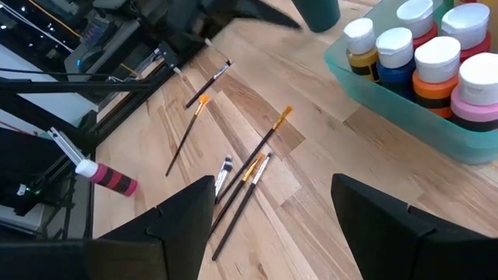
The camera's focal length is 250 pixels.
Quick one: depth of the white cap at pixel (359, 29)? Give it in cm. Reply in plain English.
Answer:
About 23.6 cm.
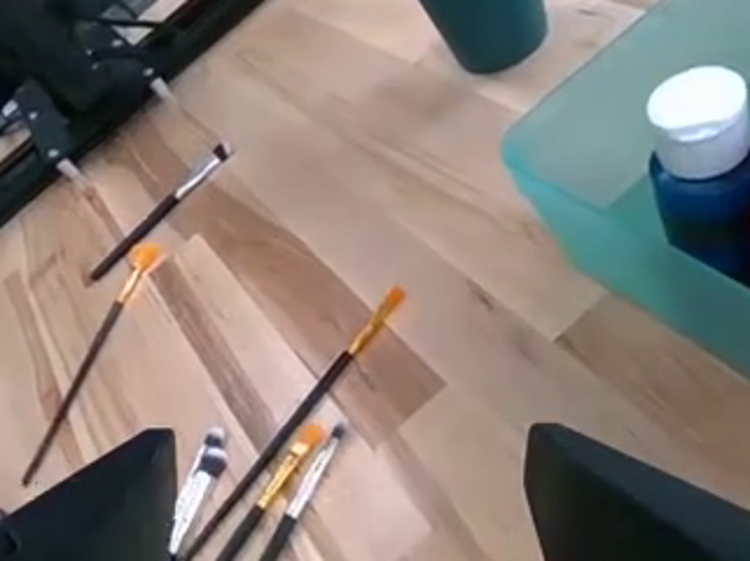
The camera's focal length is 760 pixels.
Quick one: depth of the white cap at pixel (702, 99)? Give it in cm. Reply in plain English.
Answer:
About 21.8 cm.
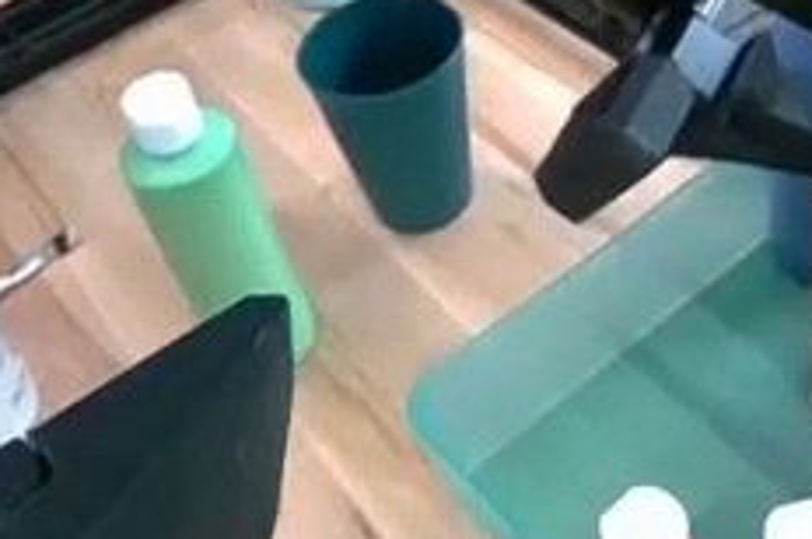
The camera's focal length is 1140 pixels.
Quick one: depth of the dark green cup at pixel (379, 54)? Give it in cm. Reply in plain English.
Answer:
About 58.5 cm.
